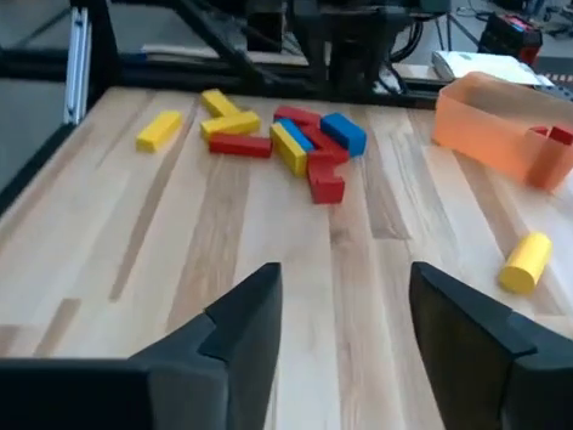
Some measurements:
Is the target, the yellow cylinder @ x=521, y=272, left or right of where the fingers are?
Right.

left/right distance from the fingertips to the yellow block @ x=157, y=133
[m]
0.199 m left.

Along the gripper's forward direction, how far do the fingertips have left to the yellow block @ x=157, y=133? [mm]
394 mm.

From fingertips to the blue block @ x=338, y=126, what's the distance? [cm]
41.8 cm.

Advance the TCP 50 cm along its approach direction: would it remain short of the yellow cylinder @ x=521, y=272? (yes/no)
No.

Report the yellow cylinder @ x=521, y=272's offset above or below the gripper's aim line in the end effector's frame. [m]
0.114 m down.

